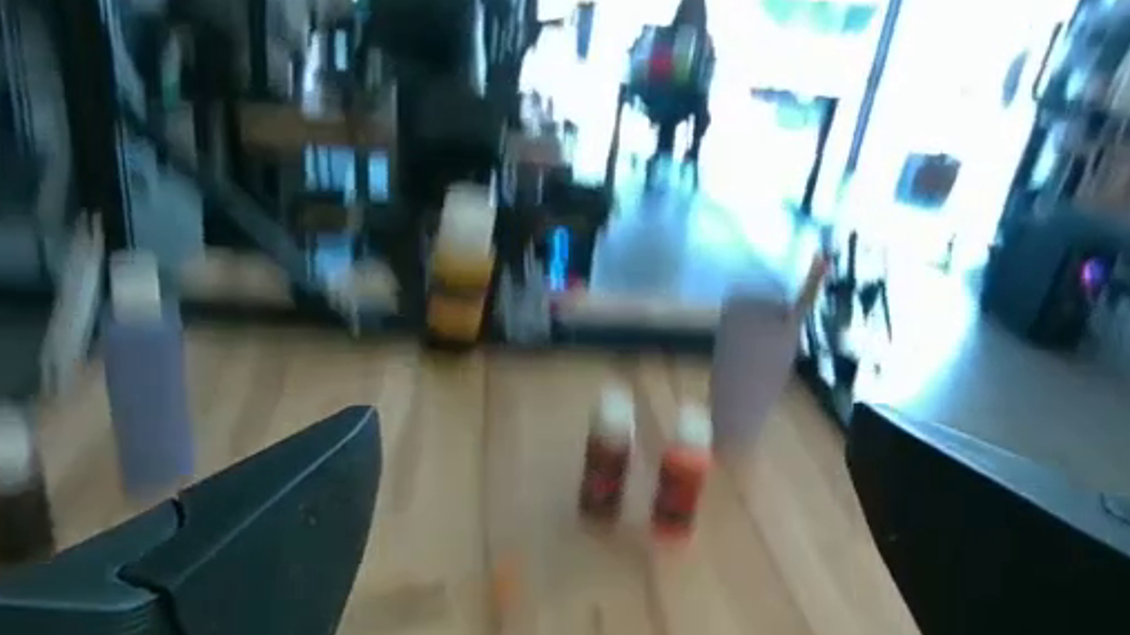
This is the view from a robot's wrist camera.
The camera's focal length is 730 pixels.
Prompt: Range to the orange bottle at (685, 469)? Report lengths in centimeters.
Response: 51.4 centimeters

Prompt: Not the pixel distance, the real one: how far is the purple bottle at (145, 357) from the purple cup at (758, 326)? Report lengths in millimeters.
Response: 468 millimeters

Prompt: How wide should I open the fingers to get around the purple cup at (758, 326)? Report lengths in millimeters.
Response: 67 millimeters

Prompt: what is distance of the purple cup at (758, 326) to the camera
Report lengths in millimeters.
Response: 623 millimeters

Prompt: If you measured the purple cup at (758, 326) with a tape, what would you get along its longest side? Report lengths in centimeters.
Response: 15.1 centimeters

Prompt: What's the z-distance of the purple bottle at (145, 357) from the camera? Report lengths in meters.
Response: 0.471 meters

